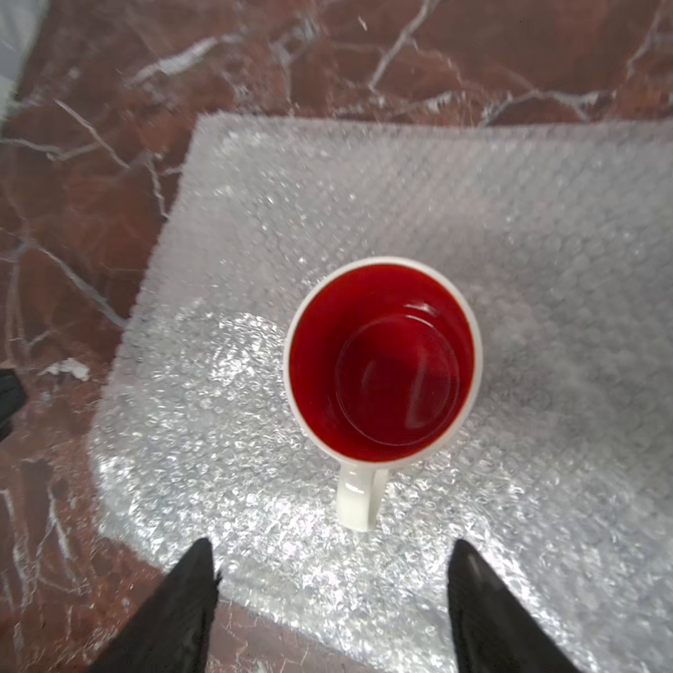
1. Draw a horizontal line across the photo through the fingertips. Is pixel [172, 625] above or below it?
Below
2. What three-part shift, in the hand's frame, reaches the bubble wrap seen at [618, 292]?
Right: 0.162 m, then up: 0.015 m, then forward: 0.140 m
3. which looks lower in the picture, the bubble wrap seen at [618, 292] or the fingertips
The fingertips
